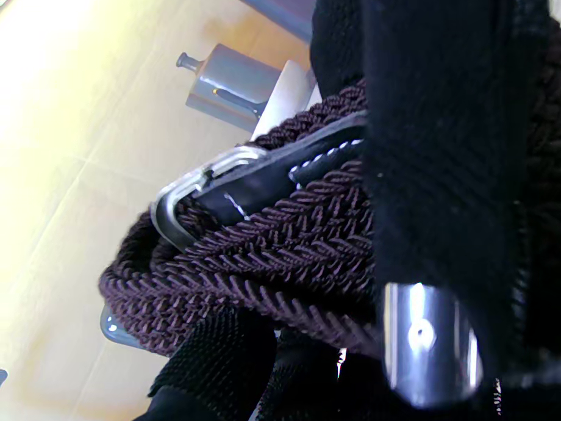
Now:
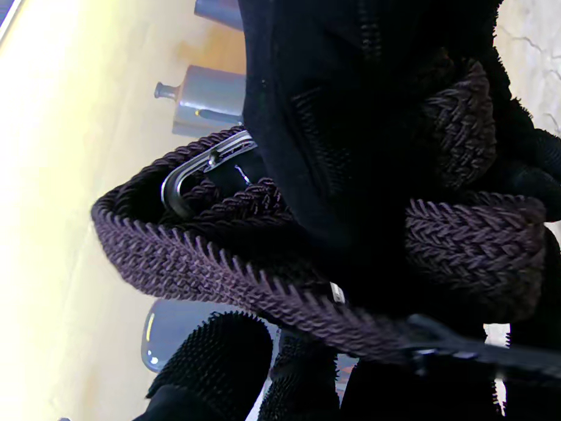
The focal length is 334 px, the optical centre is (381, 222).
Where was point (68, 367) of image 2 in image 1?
[19, 317]
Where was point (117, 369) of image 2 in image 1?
[71, 329]
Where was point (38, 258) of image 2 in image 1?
[15, 197]
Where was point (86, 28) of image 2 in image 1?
out of view
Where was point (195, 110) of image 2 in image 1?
[213, 88]
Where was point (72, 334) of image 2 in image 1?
[32, 283]
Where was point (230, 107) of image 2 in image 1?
[249, 93]
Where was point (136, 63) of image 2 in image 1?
[165, 28]
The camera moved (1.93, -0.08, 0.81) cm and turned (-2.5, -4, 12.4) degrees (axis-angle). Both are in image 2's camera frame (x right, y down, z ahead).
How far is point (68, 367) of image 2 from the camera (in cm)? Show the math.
In image 1: (19, 317)
Lens distortion: too large to triangulate
Depth ≈ 34.2 cm
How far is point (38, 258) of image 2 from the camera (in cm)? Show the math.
In image 1: (15, 197)
Lens distortion: too large to triangulate
Depth ≈ 35.4 cm
